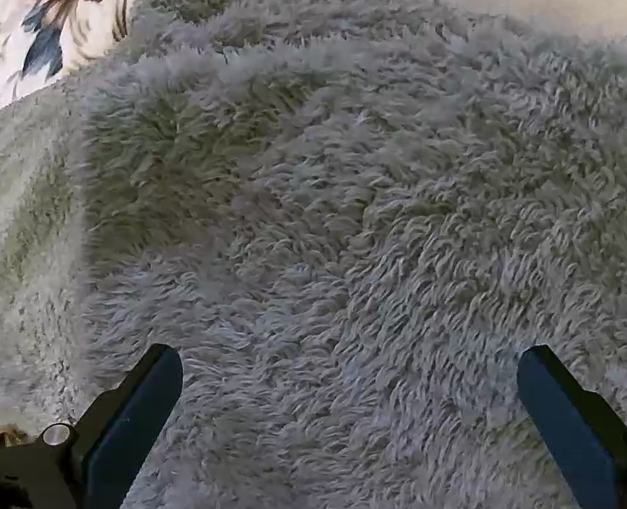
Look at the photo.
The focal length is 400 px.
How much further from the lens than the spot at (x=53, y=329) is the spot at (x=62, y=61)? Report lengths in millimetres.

The spot at (x=62, y=61) sits 52 millimetres further back.

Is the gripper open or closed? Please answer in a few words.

The gripper is open.

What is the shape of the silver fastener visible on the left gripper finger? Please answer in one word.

Round

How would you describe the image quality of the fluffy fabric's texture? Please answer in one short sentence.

The fabric's texture is clearly discernible, although the finer details are slightly soft.

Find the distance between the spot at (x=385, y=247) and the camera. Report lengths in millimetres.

It's 122 millimetres away.

